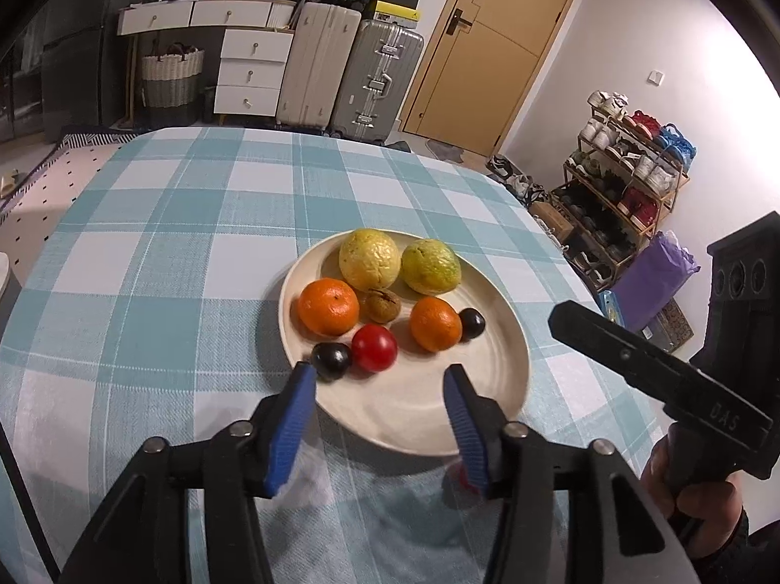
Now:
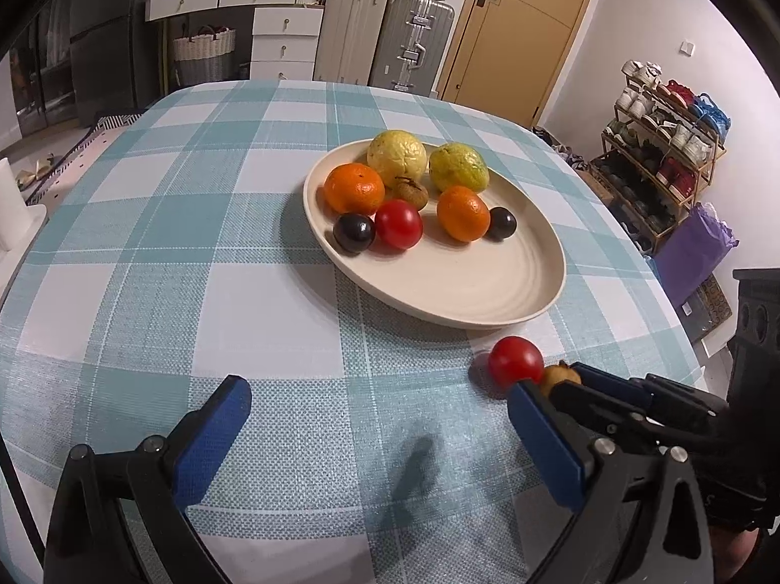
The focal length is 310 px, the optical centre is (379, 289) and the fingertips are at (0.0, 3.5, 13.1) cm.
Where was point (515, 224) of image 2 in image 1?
[484, 324]
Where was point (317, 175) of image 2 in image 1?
[292, 285]
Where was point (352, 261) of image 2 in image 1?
[330, 389]
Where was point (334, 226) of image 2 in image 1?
[311, 352]
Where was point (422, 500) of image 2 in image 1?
[407, 583]
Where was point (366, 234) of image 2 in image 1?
[343, 363]
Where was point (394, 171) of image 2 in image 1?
[367, 282]
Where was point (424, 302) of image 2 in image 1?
[402, 432]
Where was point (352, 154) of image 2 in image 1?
[324, 251]
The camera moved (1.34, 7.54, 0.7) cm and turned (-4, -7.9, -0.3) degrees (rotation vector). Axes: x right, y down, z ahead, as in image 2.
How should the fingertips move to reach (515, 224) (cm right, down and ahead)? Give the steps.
Match in image 1: (484, 324)
Lens distortion: too large to triangulate
Estimated depth ≈ 25.7 cm
Right of the camera ≈ 12.3 cm
Down from the camera ≈ -5.9 cm
Offset = (right, down, depth) − fingertips = (12.3, -5.9, 25.7) − (0.0, 3.5, 13.1) = (12.3, -9.4, 12.6) cm
If I closed now, would that point be between the fingertips? no
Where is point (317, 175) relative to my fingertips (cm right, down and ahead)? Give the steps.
Match in image 1: (292, 285)
Lens distortion: too large to triangulate
Estimated depth ≈ 23.8 cm
Right of the camera ≈ -5.1 cm
Down from the camera ≈ -9.4 cm
Offset = (right, down, depth) − fingertips = (-5.1, -9.4, 23.8) − (0.0, 3.5, 13.1) = (-5.1, -12.9, 10.7) cm
If I closed now, would that point be between the fingertips? no
